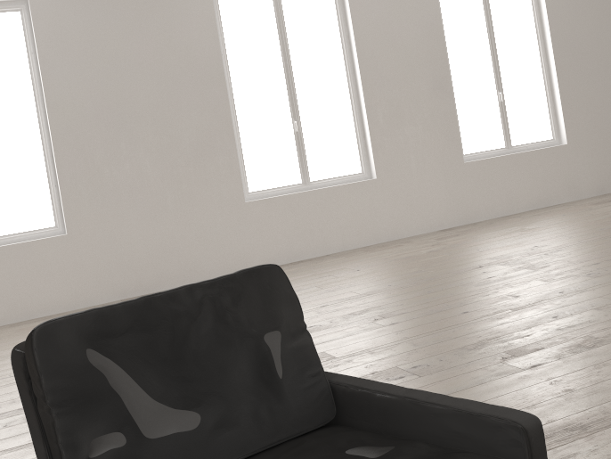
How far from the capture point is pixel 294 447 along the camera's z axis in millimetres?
2215

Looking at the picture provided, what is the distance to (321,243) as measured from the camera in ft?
32.3

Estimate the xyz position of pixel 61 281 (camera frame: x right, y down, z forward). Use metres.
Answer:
(-2.64, 0.55, 8.75)

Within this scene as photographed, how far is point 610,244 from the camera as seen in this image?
7.28m

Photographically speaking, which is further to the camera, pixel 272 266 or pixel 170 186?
pixel 170 186

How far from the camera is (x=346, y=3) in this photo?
9.93 meters

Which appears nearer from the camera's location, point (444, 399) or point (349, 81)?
point (444, 399)

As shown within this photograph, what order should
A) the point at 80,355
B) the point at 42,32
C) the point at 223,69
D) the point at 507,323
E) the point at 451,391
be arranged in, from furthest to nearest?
1. the point at 223,69
2. the point at 42,32
3. the point at 507,323
4. the point at 451,391
5. the point at 80,355

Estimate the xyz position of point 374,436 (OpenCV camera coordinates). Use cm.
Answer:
(19, 56, 220)

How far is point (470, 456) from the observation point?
6.25 ft

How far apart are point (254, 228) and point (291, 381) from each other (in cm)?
722

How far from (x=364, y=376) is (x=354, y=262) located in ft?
14.3

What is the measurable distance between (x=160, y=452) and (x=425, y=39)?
900cm

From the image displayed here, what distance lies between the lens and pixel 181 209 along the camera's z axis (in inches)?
362

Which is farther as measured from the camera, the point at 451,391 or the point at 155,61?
the point at 155,61

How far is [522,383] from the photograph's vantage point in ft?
12.9

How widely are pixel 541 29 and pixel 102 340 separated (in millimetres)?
10405

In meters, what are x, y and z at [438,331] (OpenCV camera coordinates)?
(0.87, 0.66, 5.21)

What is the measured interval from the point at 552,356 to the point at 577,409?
821 millimetres

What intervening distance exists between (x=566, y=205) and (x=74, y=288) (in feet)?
21.5

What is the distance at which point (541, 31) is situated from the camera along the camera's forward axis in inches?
440

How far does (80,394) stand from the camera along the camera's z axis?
204 centimetres

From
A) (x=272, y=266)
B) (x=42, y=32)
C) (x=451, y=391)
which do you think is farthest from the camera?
(x=42, y=32)
